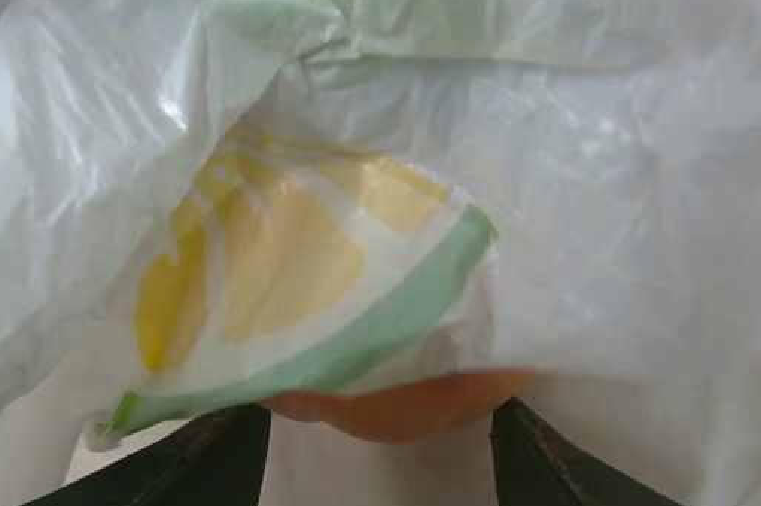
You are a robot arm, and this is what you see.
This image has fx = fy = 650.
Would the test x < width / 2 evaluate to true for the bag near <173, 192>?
yes
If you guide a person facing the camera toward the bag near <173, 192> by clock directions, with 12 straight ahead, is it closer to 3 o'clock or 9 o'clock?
3 o'clock
